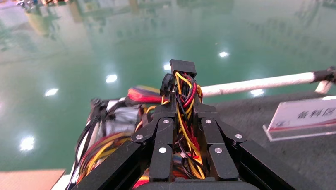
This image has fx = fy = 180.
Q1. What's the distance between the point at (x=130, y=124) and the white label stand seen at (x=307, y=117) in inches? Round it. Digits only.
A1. 16

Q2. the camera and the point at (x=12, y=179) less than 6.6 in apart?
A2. no

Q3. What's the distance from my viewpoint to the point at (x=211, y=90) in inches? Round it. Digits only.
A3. 21

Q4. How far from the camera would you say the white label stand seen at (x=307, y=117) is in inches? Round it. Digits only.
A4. 16

